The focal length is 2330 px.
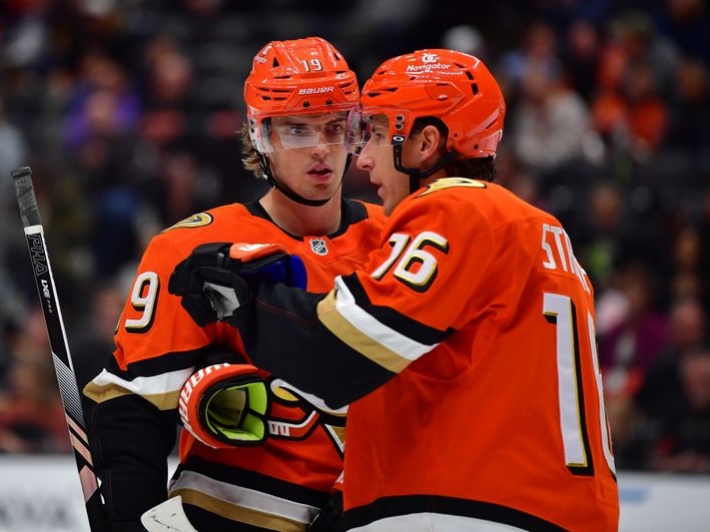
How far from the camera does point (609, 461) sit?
4.36m

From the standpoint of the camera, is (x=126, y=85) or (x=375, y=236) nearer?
(x=375, y=236)

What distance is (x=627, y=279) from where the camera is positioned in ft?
32.8

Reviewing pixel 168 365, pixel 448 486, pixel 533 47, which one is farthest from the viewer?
pixel 533 47

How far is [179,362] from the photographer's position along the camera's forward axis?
502cm

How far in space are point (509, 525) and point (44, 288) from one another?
146 centimetres

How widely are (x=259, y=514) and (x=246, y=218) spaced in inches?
27.4

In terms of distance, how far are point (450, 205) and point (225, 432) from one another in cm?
107

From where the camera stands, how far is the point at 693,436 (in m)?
9.69

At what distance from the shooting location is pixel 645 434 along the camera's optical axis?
9.78 m

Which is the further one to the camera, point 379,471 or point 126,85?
point 126,85

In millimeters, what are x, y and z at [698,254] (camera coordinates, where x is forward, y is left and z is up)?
(9824, -1450, 51)

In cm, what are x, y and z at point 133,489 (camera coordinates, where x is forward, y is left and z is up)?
(499, 48, -48)

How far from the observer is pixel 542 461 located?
13.5 feet

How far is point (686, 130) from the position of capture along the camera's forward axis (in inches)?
403

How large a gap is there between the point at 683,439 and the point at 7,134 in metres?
3.65

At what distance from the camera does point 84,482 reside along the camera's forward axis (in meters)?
5.19

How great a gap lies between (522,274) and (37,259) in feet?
4.58

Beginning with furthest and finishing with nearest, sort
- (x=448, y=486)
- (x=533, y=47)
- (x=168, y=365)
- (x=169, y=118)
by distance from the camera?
(x=533, y=47), (x=169, y=118), (x=168, y=365), (x=448, y=486)

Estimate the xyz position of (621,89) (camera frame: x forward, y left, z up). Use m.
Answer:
(13.07, -1.50, 0.99)

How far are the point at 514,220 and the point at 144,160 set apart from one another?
7091mm

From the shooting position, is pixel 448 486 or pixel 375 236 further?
pixel 375 236

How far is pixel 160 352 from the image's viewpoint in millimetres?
5013
